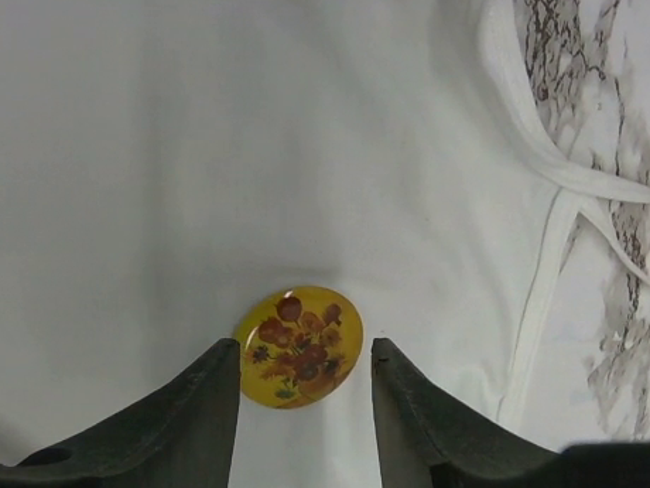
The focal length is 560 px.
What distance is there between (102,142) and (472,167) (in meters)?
0.115

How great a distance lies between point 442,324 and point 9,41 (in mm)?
154

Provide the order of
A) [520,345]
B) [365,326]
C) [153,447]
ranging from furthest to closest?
[520,345], [365,326], [153,447]

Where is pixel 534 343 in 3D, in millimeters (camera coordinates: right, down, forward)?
(83, 39, 217)

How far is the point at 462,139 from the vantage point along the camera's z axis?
18.3 cm

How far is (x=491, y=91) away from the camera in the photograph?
0.599 feet

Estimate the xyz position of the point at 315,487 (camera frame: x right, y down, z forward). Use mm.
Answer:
(-3, 87, 193)

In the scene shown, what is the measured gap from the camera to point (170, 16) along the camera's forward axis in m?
0.143

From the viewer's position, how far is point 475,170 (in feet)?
0.615

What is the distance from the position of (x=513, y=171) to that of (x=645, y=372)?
0.128 metres

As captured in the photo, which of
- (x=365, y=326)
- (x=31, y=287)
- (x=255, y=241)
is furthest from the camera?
(x=365, y=326)

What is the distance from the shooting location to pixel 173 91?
14.7cm

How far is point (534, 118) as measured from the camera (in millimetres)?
191

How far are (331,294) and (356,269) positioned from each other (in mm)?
14

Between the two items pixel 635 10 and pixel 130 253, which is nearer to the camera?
pixel 130 253

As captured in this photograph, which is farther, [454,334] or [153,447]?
[454,334]

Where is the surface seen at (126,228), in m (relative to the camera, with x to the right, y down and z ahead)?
(-0.054, -0.004, 0.150)

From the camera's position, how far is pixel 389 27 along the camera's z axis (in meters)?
0.165

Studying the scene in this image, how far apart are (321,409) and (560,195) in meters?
0.115

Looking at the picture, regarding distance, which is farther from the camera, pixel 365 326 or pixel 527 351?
pixel 527 351

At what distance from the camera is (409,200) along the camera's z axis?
0.181 meters

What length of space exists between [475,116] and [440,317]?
0.227 ft

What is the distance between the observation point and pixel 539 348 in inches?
8.58
